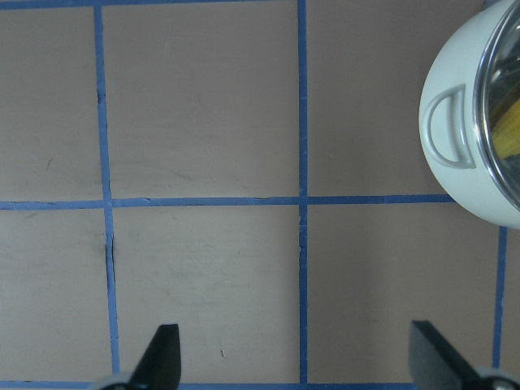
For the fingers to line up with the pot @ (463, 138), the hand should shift 159 millimetres to the right.
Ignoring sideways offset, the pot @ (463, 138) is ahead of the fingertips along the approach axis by 169 millimetres.
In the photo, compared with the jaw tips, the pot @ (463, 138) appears higher.
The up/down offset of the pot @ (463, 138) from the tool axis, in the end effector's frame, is 89 millimetres up.
